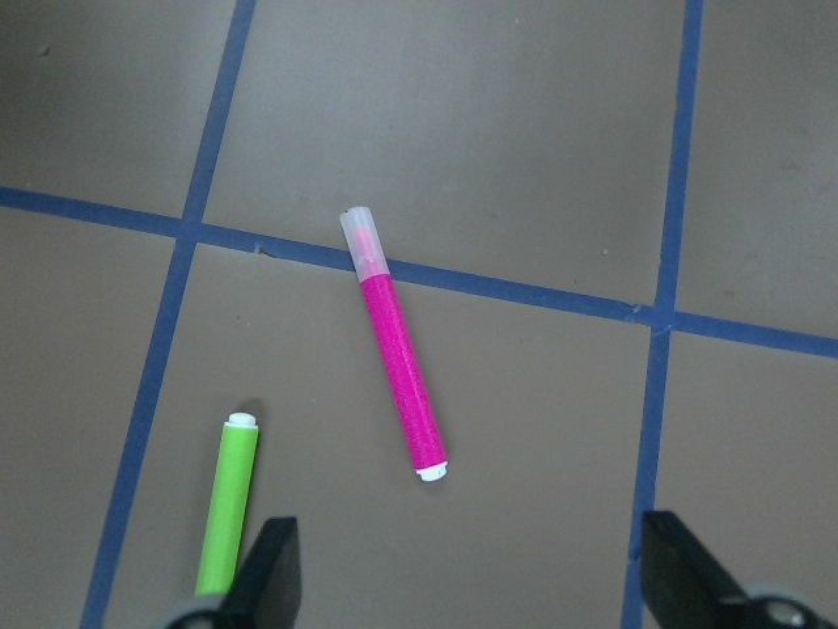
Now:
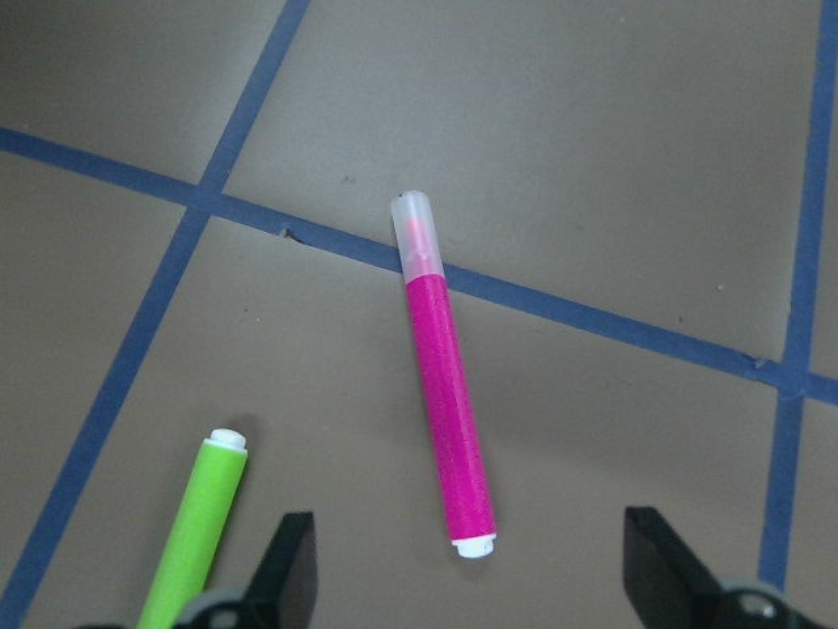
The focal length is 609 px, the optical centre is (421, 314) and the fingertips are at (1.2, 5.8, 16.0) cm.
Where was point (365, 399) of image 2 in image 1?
[341, 374]
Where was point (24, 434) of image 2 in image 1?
[86, 435]
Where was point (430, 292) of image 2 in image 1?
[379, 289]
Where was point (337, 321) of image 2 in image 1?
[310, 318]
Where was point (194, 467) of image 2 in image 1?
[220, 443]
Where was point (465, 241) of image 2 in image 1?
[403, 239]
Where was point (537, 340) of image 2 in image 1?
[466, 312]
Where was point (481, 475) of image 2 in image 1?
[433, 422]
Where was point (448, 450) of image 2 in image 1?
[407, 406]
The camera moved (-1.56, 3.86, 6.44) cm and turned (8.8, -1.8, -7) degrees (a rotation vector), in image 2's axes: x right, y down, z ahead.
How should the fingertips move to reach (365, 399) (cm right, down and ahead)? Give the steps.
In image 1: (341, 374)
Lens distortion: small
With the camera's turn undone = (341, 374) rotated by (-8.8, 1.8, 7) degrees = (346, 461)
Disparity in y = 461 − 399 = 62 px
Pixels from centre = 461 − 314 = 147 px
Depth = (focal length × move down − pixels from centre × move ahead) / disparity = (609 × 3.86 − 147 × 6.44) / 62 = (2350.74 − 946.68) / 62 = 1404.06 / 62 = 22.6 cm
Right of the camera = (x − centre x) × depth / focal length = (365 − 421) × 22.6 / 609 = -2.1 cm
Down from the camera = (y − centre y) × depth / focal length = (399 − 314) × 22.6 / 609 = 3.2 cm
Offset = (right, down, depth) − fingertips = (-2.1, 3.2, 22.6) − (1.2, 5.8, 16.0) = (-3.3, -2.6, 6.6) cm
If I closed now, would that point be between the fingertips? no
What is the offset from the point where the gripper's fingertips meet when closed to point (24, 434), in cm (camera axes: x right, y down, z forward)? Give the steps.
In image 1: (86, 435)
Lens distortion: small
With the camera's turn undone = (86, 435) rotated by (-8.8, 1.8, 7) degrees = (80, 490)
Disparity in x = 80 − 24 = 56 px
Pixels from centre = 80 − 421 = -341 px
Depth = (focal length × move right − pixels from centre × move ahead) / disparity = (609 × (-1.56) − (-341) × 6.44) / 56 = (-950.04 − (-2196.04)) / 56 = 1246 / 56 = 22.2 cm
Right of the camera = (x − centre x) × depth / focal length = (24 − 421) × 22.2 / 609 = -14.5 cm
Down from the camera = (y − centre y) × depth / focal length = (434 − 314) × 22.2 / 609 = 4.4 cm
Offset = (right, down, depth) − fingertips = (-14.5, 4.4, 22.2) − (1.2, 5.8, 16.0) = (-15.7, -1.4, 6.2) cm
If I closed now, would that point be between the fingertips? no
